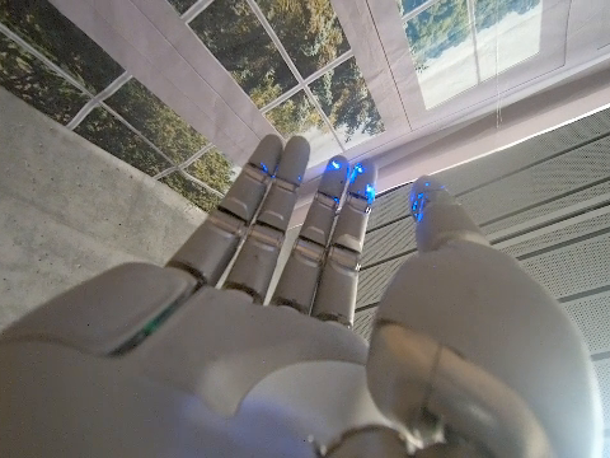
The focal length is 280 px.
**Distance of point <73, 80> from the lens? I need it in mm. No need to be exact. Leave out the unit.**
615

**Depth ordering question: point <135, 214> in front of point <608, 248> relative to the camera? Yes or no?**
yes

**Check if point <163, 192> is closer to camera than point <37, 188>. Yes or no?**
no

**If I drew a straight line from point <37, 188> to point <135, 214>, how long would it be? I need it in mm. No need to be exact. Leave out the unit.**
189

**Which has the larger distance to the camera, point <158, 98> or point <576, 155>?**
point <576, 155>

